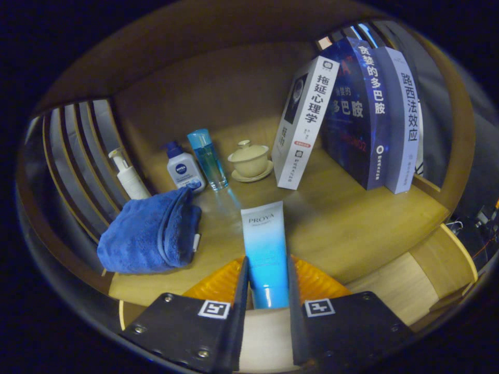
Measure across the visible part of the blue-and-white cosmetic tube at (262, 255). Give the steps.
True size: about 3.4 cm
Endpoints: (247, 256), (286, 254)
Size in the image = sqrt((286 - 247)^2 + (256 - 254)^2) = 39 px
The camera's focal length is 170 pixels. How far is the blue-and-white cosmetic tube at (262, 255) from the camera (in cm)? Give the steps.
Distance from the camera = focal length * true size / size in the image = 170 * 3.4 / 39 = 14.8 cm
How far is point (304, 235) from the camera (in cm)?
19.3
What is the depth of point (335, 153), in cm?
32.6
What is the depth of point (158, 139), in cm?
32.1
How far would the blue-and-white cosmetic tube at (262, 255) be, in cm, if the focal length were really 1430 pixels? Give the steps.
Distance from the camera = focal length * true size / size in the image = 1430 * 3.4 / 39 = 124.7 cm
